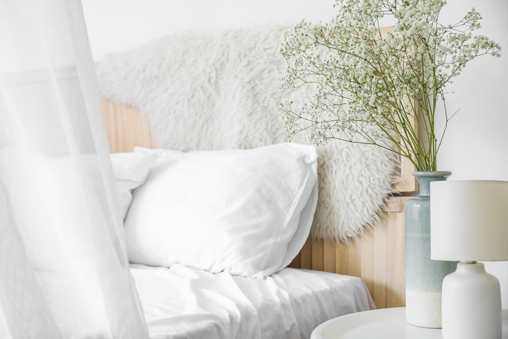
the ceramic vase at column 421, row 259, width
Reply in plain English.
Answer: About 0.11 m, judging by the image.
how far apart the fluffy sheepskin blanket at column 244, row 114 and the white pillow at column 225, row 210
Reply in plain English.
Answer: It's about 0.40 m.
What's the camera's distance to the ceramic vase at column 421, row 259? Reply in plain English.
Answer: 1.30 m from the camera.
